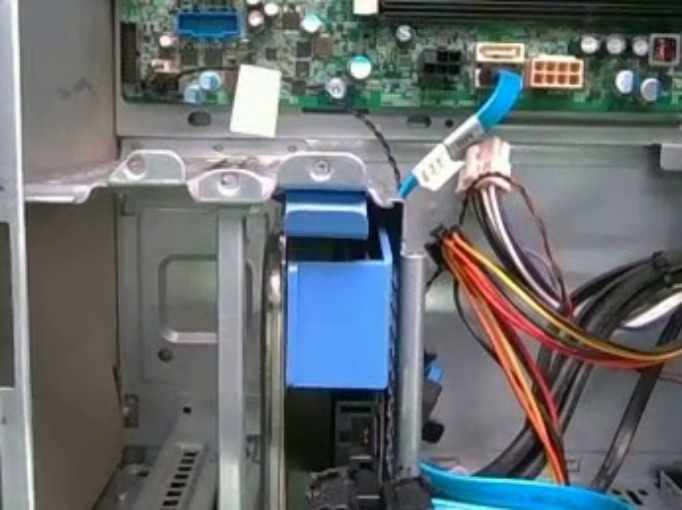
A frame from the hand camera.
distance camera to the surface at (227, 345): 6 inches
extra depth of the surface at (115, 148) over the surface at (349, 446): 5 inches
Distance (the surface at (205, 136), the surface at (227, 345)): 6 inches
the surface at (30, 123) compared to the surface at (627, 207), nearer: the surface at (30, 123)
